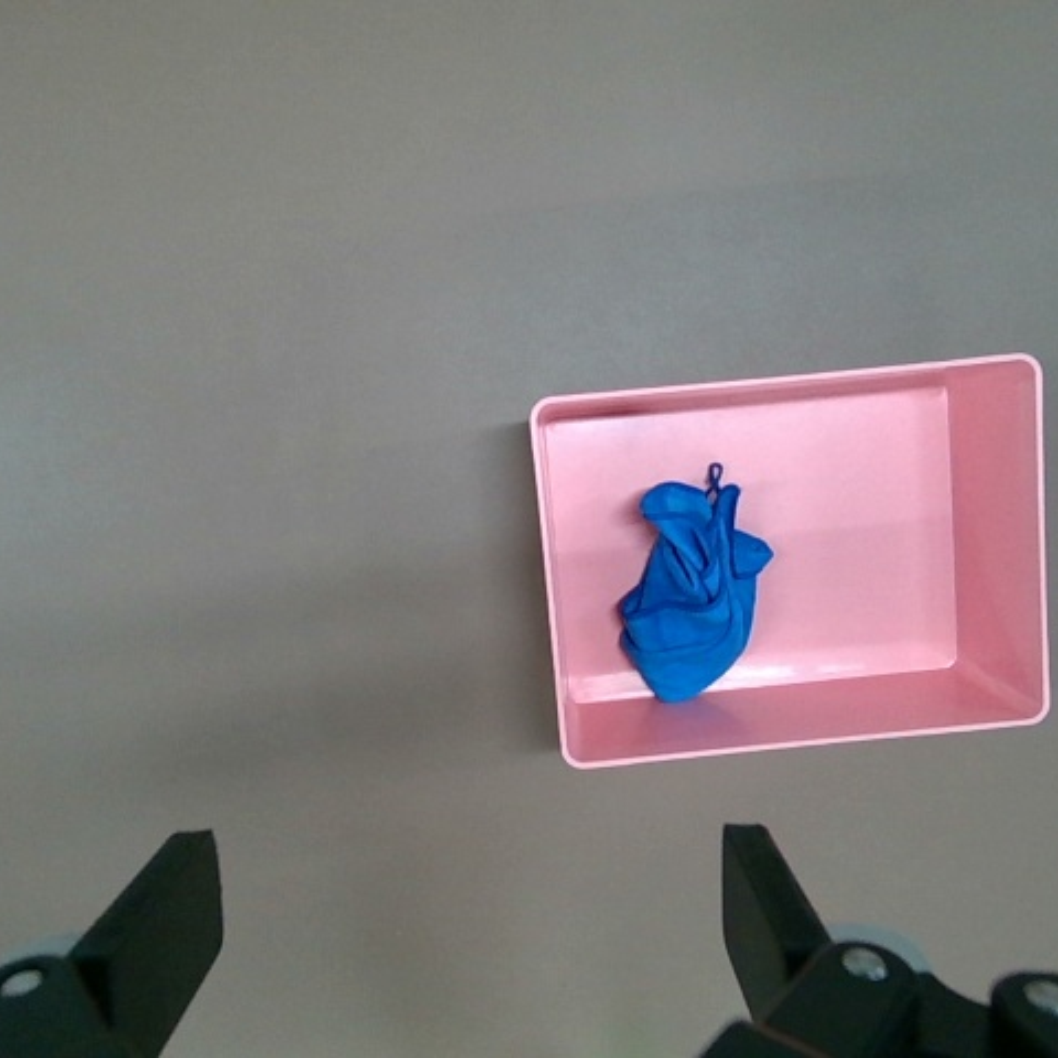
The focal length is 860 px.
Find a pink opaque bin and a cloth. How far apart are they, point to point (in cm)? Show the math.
Pink opaque bin: pixel (891, 479), depth ≈ 63.4 cm
Cloth: pixel (691, 607), depth ≈ 61.3 cm
Offset in the image plane ≈ 18.0 cm
Depth offset = 63.4 − 61.3 = 2.1 cm
Distance = √(offset in the image plane² + depth offset²) = √(18.0² + 2.1²) = 18.1 cm
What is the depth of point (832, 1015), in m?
0.095
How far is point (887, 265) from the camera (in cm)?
61.5
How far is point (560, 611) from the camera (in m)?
0.647
